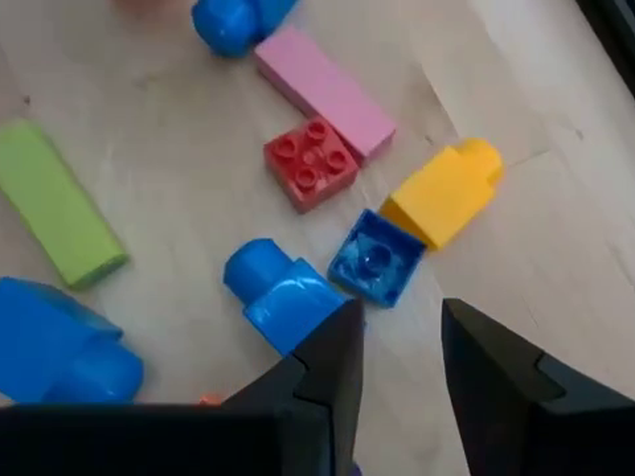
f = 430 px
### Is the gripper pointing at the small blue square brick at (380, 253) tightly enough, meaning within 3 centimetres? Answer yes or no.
yes

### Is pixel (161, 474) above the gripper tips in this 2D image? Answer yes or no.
no

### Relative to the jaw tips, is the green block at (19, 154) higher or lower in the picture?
higher

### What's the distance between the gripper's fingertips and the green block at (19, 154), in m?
approximately 0.176 metres

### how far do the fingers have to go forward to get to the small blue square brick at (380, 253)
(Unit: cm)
approximately 7.4 centimetres

